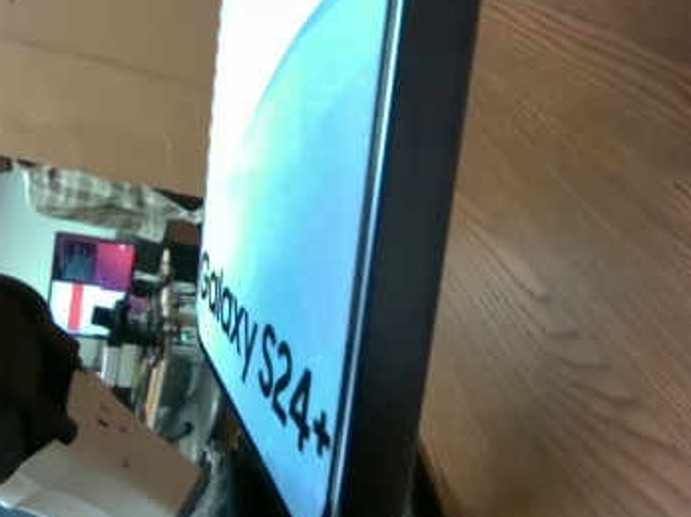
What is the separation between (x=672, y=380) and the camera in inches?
13.81

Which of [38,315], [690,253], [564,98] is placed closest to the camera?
[38,315]

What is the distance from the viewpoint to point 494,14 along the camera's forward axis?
1.897 feet

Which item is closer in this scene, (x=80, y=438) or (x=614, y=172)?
(x=80, y=438)

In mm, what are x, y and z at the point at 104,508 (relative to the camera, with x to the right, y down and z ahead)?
(-121, 126, 316)

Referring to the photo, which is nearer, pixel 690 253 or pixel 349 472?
pixel 349 472

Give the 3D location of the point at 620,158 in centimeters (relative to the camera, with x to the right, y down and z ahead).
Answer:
(16.7, -6.2, 41.0)

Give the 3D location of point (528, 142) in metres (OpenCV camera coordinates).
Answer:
(0.137, -0.088, 0.501)

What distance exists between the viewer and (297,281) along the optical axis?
3.01 inches

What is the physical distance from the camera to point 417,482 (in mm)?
567

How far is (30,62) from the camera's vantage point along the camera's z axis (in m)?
0.717

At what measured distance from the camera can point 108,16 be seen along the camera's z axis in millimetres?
721

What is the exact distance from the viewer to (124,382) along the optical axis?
95.63 inches

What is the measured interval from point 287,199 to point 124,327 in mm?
2542

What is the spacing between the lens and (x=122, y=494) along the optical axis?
0.318m

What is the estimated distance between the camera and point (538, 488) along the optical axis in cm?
42.9

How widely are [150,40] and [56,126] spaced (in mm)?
155

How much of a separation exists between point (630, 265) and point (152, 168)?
59.9 centimetres

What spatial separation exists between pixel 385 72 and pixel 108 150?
2.610ft

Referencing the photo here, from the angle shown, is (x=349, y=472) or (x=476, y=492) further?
(x=476, y=492)

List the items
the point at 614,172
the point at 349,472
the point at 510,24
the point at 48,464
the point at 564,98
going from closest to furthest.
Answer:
the point at 349,472 → the point at 48,464 → the point at 614,172 → the point at 564,98 → the point at 510,24

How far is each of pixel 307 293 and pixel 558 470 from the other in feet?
1.283

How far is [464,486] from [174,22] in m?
0.589
